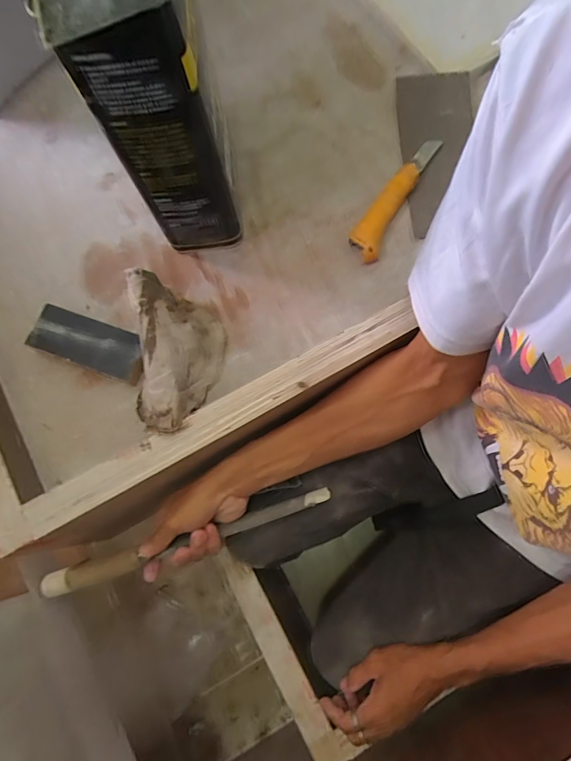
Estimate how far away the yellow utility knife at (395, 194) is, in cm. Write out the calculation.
Opposite edges: (432, 140), (362, 261)
Actual size parallel to the image plane ≈ 16.4 cm
Size in pixels = sqrt((432 - 362)^2 + (261 - 140)^2) = 140 px
Focal length ≈ 410 px
Distance = focal length * actual size / size in pixels = 410 * 16.4 / 140 = 48.0 cm
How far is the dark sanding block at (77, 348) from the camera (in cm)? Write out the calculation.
Opposite edges: (33, 325), (142, 363)
Actual size parallel to the image plane ≈ 12.5 cm
Size in pixels = sqrt((142 - 33)^2 + (363 - 325)^2) = 115 px
Distance = focal length * actual size / size in pixels = 410 * 12.5 / 115 = 44.6 cm
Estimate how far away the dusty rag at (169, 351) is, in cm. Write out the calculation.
Opposite edges: (150, 272), (164, 434)
Actual size parallel to the image plane ≈ 17.0 cm
Size in pixels = sqrt((164 - 150)^2 + (434 - 272)^2) = 163 px
Distance = focal length * actual size / size in pixels = 410 * 17.0 / 163 = 42.8 cm
